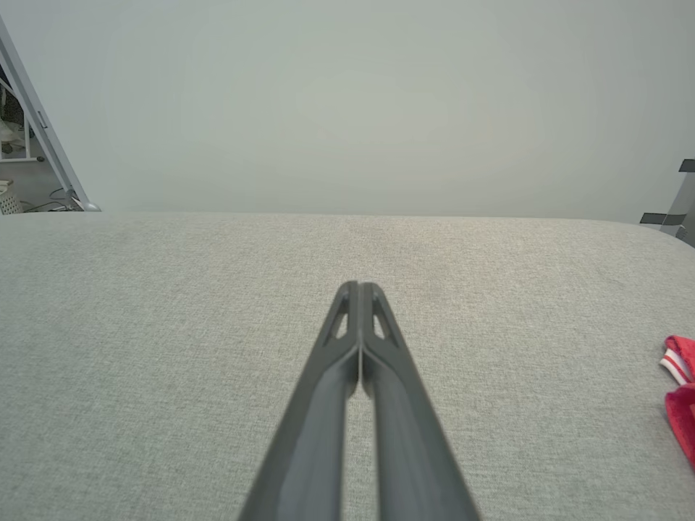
If I'm looking through this camera, how far away is the point at <245, 267>?
approx. 36.1 cm

Quick one: depth of the point at <660, 227>?
approx. 58.5 cm

Please tell me the depth of the point at <682, 497> as seen from the camera.
approx. 18.0 cm

What's the depth of the point at <64, 293> in this frame?
approx. 33.9 cm

